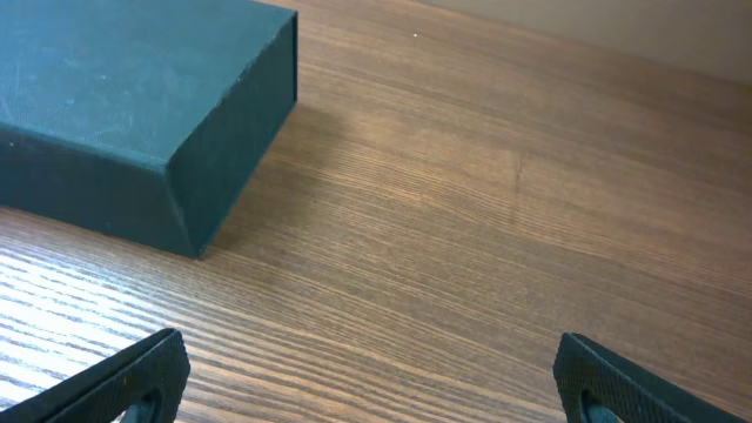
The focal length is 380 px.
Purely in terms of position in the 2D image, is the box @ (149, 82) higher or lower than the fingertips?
higher
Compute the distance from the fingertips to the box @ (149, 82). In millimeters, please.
200
